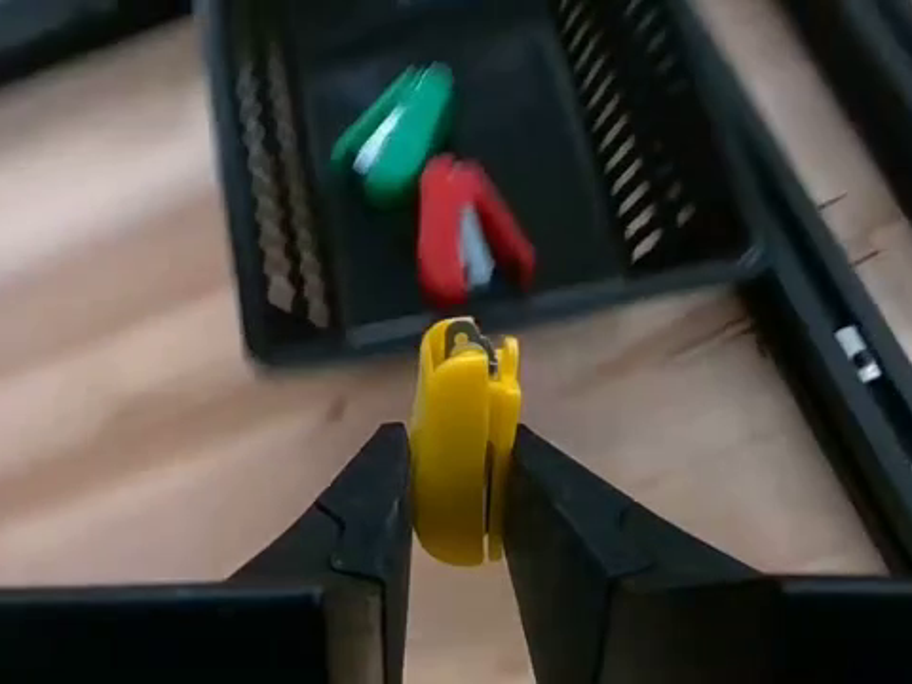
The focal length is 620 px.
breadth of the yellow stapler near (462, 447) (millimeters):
16
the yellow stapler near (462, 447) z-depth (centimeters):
9.3
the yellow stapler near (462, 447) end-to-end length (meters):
0.037
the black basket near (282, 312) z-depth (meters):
0.142
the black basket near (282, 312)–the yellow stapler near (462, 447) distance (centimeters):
6.5
